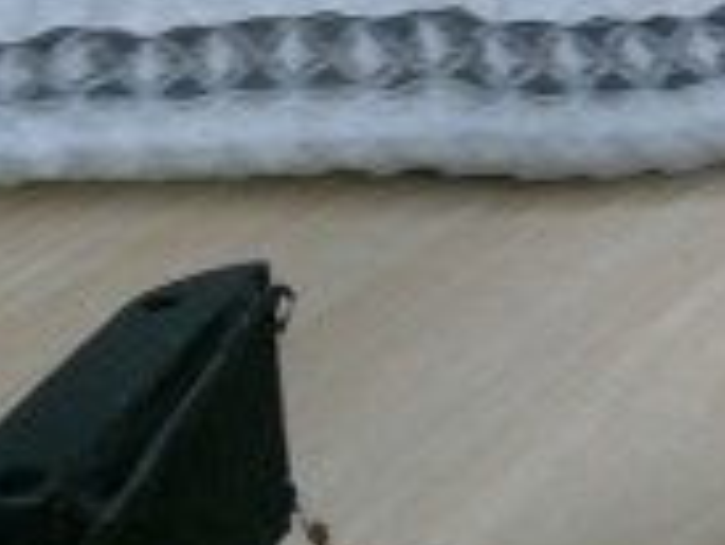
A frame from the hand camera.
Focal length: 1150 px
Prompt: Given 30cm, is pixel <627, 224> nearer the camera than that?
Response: Yep

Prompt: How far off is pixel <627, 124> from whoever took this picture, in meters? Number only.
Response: 0.158

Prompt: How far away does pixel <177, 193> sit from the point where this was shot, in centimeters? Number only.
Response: 16.7

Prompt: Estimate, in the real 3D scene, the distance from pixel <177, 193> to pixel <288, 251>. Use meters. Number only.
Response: 0.019

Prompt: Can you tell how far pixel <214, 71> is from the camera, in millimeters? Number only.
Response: 177

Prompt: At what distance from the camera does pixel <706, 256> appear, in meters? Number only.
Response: 0.150

